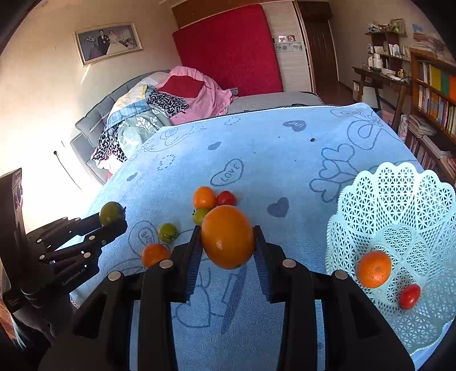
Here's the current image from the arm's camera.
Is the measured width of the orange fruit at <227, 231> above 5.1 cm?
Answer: no
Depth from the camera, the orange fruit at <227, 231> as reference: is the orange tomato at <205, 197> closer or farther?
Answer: farther
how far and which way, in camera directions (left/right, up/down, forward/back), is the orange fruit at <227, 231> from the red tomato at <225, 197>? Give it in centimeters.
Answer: right 0.1 cm, down 1.1 cm, back 15.0 cm
